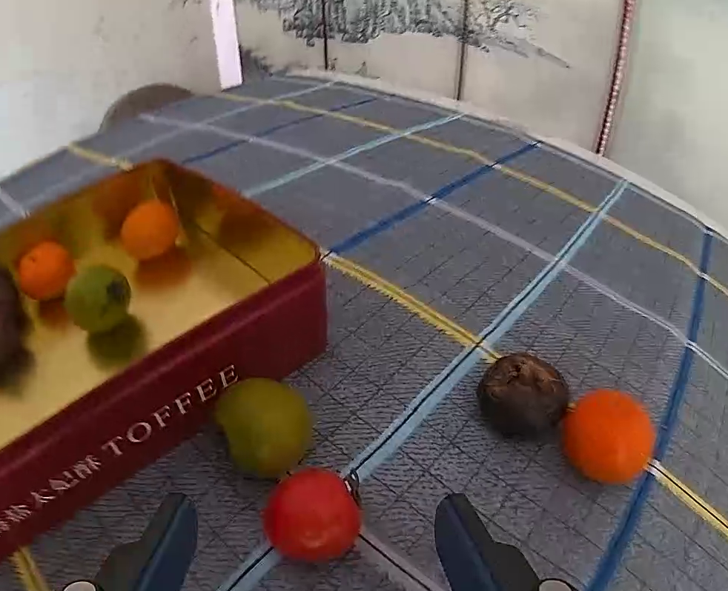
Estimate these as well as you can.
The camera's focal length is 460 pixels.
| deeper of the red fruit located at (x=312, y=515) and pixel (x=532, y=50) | Pixel (x=532, y=50) |
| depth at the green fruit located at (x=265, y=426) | 14.6 cm |
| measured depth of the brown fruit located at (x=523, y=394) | 17.1 cm |
